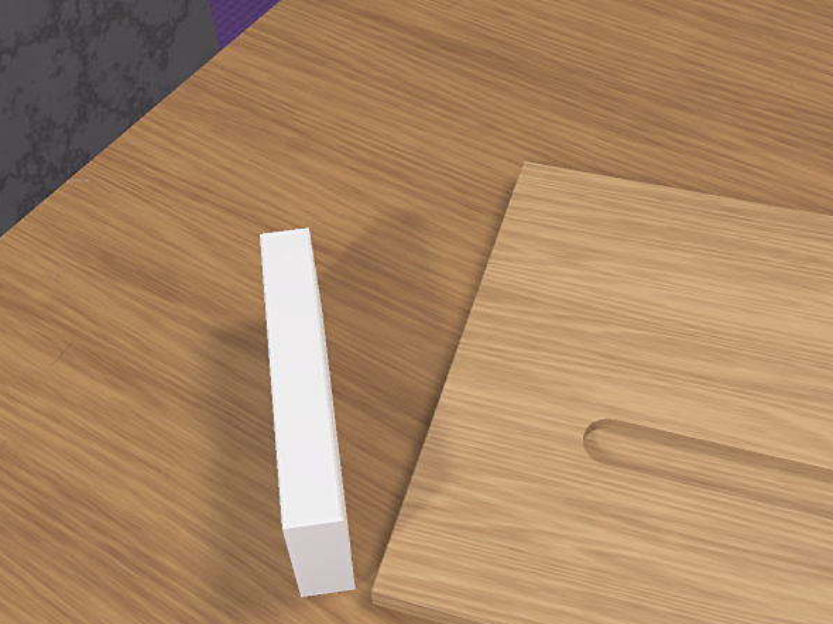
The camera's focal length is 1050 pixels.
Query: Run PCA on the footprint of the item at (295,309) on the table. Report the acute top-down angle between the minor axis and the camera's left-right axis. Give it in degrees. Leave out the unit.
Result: 6
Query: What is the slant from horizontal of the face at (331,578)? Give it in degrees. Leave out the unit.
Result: 90
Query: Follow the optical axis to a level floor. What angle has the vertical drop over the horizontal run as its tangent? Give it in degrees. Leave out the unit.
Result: 51
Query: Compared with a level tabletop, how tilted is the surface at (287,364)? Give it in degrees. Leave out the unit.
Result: 0
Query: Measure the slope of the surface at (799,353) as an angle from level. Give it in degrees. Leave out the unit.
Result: 0
